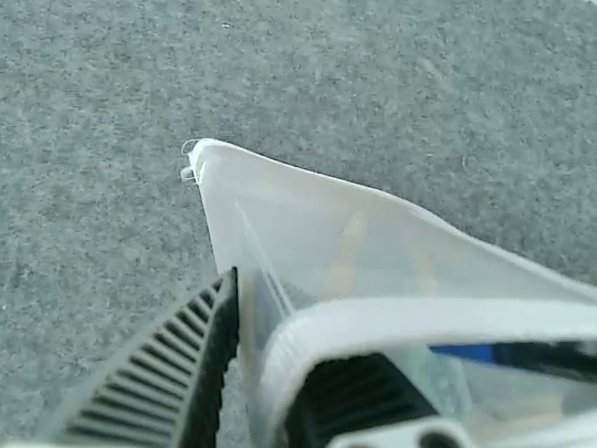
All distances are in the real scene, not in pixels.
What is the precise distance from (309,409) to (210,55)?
0.886 ft

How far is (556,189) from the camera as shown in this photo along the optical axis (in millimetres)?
316

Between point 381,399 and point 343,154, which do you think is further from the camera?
point 343,154

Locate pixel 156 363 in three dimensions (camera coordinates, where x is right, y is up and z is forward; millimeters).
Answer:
(-28, -27, 97)

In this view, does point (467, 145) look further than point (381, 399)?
Yes

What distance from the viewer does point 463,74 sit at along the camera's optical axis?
1.102ft

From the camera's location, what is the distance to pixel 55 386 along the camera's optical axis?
24.4cm

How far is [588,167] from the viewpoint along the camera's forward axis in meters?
0.324

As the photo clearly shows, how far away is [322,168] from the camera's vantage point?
11.80 inches

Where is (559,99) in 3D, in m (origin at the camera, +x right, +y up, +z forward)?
(0.176, 0.084, 0.340)

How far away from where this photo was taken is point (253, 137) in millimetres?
299

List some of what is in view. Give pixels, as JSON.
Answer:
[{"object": "pouch", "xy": [339, 239]}]

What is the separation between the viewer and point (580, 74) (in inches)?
13.79

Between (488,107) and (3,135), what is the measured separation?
29.4 cm

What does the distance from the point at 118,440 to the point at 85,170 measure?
0.228 metres

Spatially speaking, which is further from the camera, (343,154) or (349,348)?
(343,154)

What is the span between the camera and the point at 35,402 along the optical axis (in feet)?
0.791

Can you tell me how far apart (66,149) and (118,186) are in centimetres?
3.6
